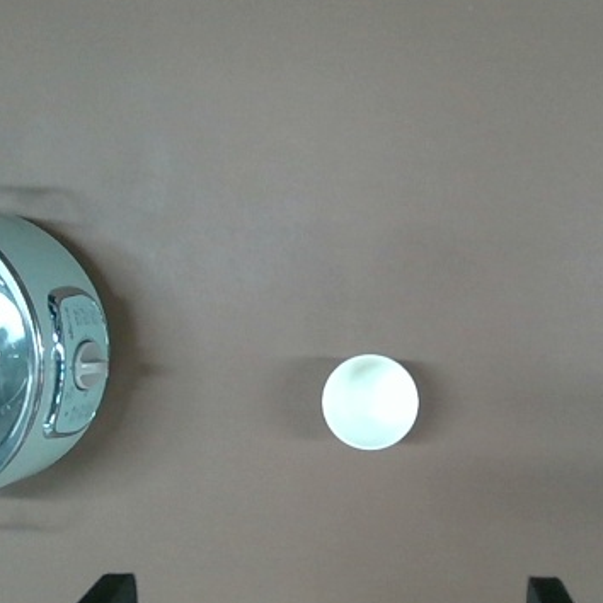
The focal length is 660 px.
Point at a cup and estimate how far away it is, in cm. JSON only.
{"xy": [370, 394], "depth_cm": 55.1}
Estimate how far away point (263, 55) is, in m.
0.592
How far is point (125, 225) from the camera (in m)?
0.608
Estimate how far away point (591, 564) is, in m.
0.625
